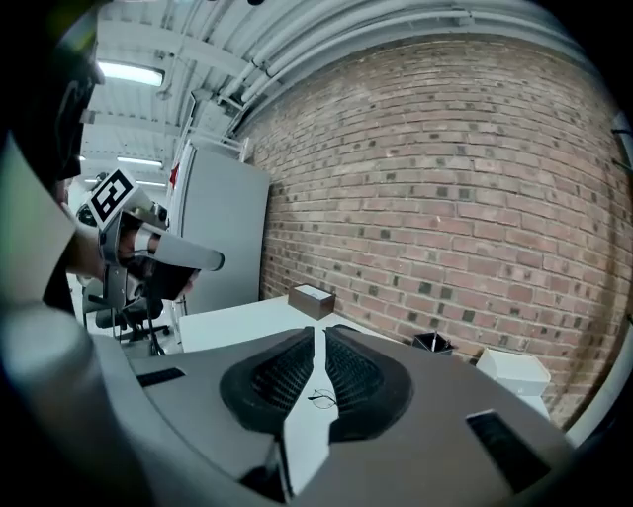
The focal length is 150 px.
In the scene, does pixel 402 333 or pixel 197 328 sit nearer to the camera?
pixel 197 328

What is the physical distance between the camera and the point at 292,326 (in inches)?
21.67

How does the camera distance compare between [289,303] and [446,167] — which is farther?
[289,303]

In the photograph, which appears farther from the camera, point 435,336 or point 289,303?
point 289,303

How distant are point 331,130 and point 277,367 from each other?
3.263 feet

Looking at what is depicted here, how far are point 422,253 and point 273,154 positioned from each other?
48.24 inches

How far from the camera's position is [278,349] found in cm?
7.4

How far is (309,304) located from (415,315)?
1.439ft

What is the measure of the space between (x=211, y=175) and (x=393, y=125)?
3.040ft

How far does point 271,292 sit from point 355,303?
0.651 metres

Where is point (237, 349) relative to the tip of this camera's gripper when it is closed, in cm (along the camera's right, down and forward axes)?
(-3.8, -0.2, -3.9)

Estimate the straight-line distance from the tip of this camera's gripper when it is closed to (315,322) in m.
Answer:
0.546

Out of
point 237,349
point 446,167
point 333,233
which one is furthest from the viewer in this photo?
point 333,233

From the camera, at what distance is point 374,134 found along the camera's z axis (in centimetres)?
55.7

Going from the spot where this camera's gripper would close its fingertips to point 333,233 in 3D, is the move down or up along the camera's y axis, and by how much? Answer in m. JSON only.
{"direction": "up", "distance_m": 0.157}

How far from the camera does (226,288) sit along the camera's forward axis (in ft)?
2.695

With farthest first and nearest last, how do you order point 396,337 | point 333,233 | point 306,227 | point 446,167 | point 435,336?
point 306,227 → point 333,233 → point 396,337 → point 446,167 → point 435,336

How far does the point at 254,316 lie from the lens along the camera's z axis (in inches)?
22.53

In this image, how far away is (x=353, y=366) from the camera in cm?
7.3

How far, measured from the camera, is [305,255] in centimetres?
82.6

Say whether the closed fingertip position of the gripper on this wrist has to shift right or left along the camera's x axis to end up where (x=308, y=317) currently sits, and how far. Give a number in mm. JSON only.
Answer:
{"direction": "left", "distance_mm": 46}

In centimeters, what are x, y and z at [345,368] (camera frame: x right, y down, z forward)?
(1.6, 7.1, 7.9)

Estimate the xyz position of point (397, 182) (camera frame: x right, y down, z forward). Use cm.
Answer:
(30.5, -28.6, 51.9)

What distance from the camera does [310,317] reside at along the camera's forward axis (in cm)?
63.5

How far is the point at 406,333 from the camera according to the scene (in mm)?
498

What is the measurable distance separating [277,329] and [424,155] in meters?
0.873

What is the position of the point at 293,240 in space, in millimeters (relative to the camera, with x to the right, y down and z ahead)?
(-161, -88, 885)
